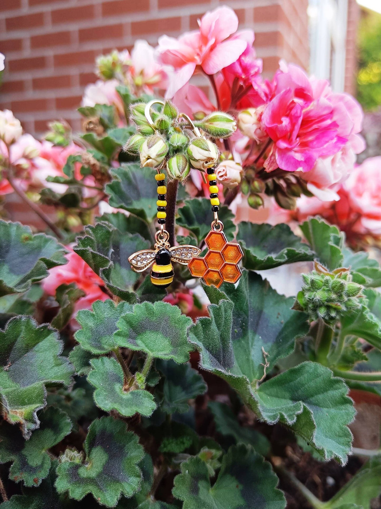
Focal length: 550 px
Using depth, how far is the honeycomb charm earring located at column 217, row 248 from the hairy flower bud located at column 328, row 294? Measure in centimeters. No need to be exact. roughly 4 cm
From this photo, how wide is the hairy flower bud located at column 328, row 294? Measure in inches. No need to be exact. Best guess: 1 in.
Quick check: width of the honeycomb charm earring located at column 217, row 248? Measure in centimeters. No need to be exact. The honeycomb charm earring located at column 217, row 248: about 2 cm.
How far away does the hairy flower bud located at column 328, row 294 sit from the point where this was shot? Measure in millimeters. I'd estimate 201 mm.
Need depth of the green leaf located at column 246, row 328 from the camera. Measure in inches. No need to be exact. About 9 in.
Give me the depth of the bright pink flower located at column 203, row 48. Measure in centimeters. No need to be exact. Maybe 21 cm.
